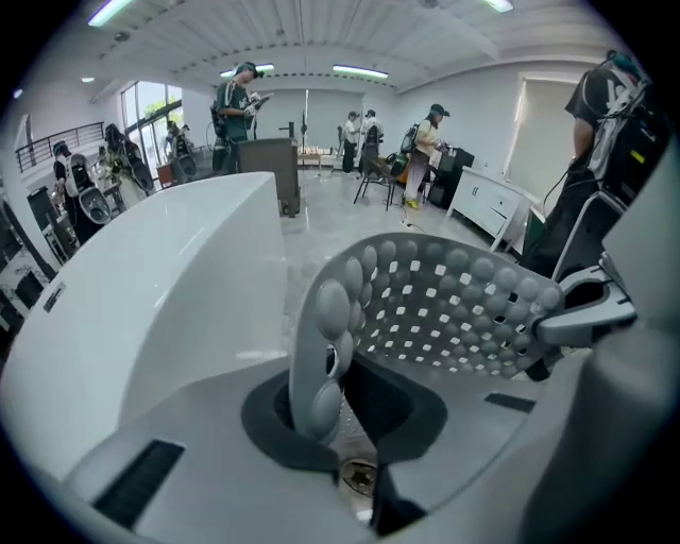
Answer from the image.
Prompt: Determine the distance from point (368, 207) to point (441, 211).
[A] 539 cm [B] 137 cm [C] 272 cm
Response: B

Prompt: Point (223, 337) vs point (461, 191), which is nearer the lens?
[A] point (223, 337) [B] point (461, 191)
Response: A

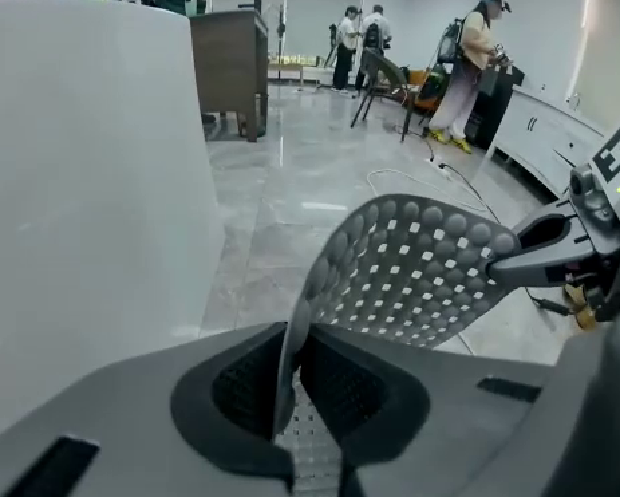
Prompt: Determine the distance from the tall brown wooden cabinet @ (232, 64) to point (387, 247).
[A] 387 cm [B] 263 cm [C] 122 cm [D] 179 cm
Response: C

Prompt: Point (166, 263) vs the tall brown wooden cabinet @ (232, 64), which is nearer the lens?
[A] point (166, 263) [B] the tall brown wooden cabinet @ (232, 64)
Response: A

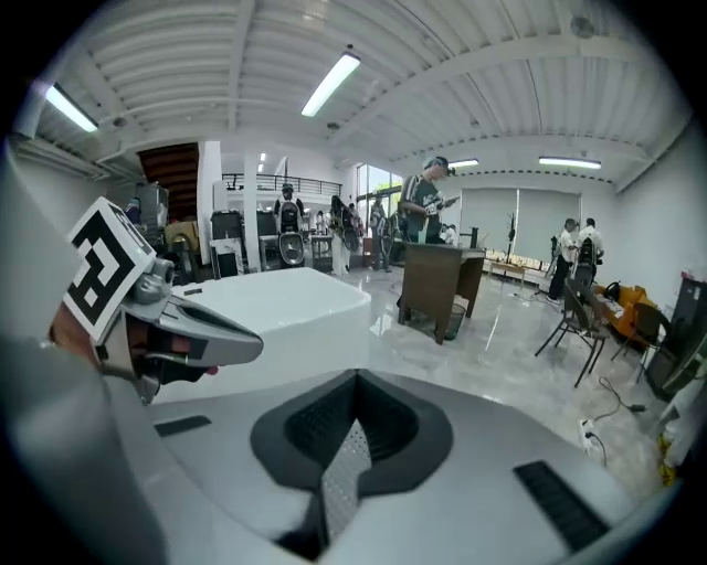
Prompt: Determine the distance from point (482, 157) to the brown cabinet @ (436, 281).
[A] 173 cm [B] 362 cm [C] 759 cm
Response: B

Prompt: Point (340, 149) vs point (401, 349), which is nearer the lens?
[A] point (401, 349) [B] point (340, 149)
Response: A

